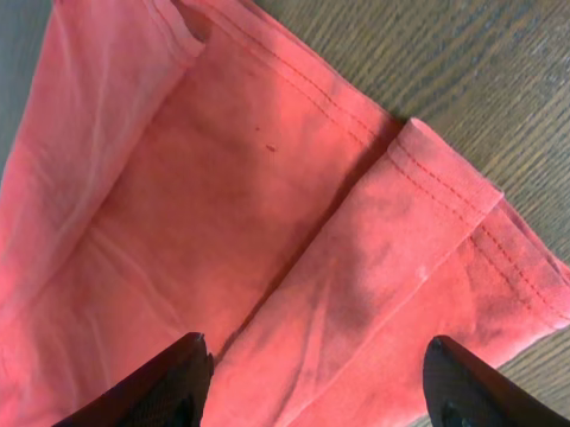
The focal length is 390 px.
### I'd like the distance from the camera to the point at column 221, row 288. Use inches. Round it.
approximately 8 inches

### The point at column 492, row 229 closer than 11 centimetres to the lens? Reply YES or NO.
NO

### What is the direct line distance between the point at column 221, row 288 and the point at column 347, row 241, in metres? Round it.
approximately 0.08 metres

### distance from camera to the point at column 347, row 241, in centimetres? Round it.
approximately 17 centimetres

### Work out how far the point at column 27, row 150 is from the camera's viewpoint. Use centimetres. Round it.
approximately 27 centimetres

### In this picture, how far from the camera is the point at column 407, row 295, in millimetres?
approximately 163 millimetres

